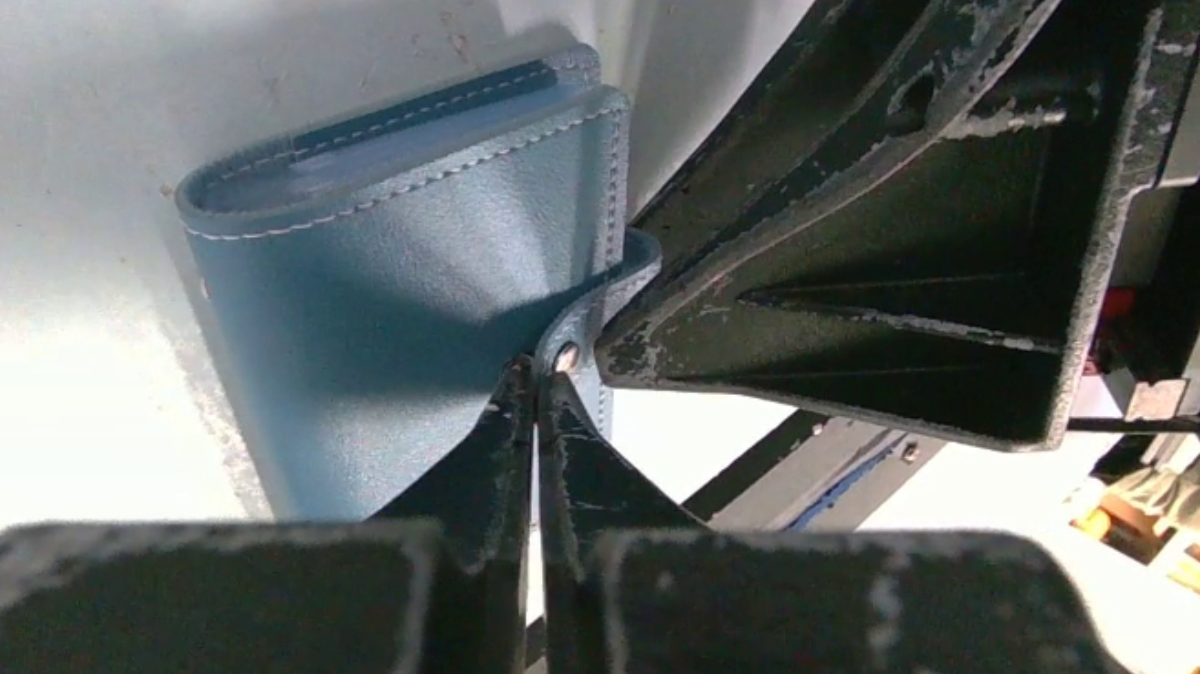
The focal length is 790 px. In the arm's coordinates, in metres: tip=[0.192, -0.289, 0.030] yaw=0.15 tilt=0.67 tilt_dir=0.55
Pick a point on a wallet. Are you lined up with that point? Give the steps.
Wallet: at (413, 249)
Spot straight below the gripper: (473, 325)
Offset right in the picture: about -0.020 m
Offset up in the picture: about 0.038 m
Picture right, in the arm's axes = (cos(yaw), sin(yaw)) = (cos(0.15), sin(0.15)) = (0.989, 0.149)
Picture up, in the arm's axes = (-sin(yaw), cos(yaw)) = (-0.149, 0.989)
Move = offset right * picture right + offset up * picture up = -0.020 * (0.989, 0.149) + 0.038 * (-0.149, 0.989) = (-0.025, 0.035) m
Goal = tip + move = (0.192, -0.289) + (-0.025, 0.035) = (0.167, -0.254) m
Distance to move = sqrt((-0.025)^2 + 0.035^2) = 0.043 m
Lined up (within 0.02 m)? 0.043 >= 0.02, so no
